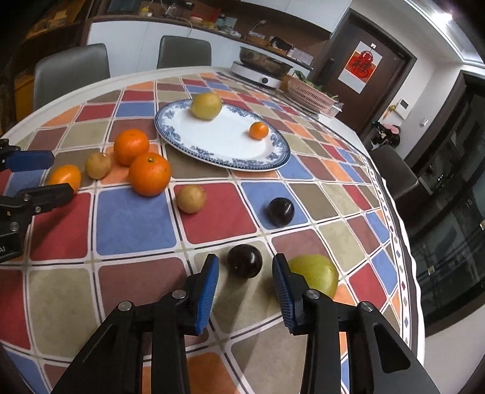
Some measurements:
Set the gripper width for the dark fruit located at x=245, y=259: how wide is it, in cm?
My estimate is 2.6 centimeters.
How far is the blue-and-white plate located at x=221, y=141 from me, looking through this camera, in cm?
That's 25.4 centimeters.
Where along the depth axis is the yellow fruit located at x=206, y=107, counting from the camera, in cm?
25.5 centimeters or so.
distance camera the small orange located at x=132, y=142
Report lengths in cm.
Looks like 15.0 centimeters.
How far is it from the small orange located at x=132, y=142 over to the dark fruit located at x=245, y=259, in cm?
Around 15.0 centimeters.
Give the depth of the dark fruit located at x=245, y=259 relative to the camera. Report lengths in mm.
About 133 millimeters.
